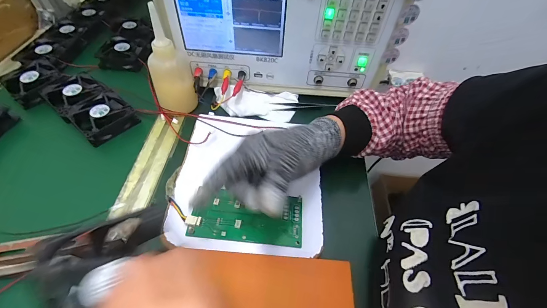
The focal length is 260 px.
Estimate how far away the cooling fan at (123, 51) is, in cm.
53.3
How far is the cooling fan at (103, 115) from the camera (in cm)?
42.0
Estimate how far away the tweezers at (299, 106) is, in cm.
46.0
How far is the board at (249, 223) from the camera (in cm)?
31.7
